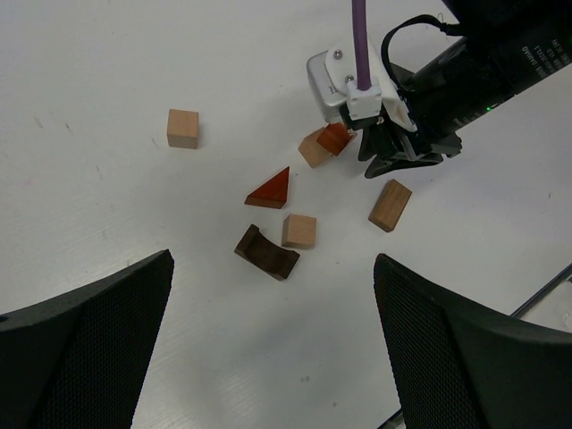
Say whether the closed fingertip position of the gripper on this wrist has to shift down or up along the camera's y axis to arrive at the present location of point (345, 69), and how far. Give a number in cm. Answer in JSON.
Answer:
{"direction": "up", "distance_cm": 11.0}

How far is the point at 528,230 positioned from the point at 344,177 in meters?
0.275

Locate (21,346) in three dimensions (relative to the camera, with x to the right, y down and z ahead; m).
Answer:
(-0.050, 0.025, 0.066)

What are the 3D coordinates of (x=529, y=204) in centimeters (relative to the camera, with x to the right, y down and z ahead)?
(34.5, -1.8, 48.7)

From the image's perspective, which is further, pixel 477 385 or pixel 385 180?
pixel 385 180

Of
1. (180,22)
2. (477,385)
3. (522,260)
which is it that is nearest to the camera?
(477,385)

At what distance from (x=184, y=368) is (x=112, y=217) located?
166 mm

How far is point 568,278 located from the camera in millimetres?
469

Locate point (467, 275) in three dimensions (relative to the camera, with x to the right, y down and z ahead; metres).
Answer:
(0.229, 0.074, 0.435)

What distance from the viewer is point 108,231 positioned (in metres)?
0.349

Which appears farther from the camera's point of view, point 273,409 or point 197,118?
point 197,118

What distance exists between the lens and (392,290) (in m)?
0.120

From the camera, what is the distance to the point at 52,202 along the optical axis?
0.343m

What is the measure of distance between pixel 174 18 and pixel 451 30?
33.7 cm

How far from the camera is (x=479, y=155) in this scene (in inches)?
19.18

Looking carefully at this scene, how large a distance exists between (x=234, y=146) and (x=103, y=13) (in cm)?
22.0

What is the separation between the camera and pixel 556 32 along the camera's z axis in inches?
8.09

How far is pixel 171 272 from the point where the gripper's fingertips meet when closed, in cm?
4.3

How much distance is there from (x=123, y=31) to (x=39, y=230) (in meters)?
0.245

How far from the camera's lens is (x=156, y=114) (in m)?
0.391

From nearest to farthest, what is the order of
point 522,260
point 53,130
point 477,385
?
point 477,385 < point 53,130 < point 522,260

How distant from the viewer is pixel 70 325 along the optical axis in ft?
0.263

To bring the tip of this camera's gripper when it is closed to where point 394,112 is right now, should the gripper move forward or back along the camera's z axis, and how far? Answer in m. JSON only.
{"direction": "forward", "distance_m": 0.089}

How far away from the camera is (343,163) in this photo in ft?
1.417

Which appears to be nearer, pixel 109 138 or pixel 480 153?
pixel 109 138

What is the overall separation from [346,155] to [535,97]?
353 mm

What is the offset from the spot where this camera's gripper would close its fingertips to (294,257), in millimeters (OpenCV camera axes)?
(16, 24, 208)
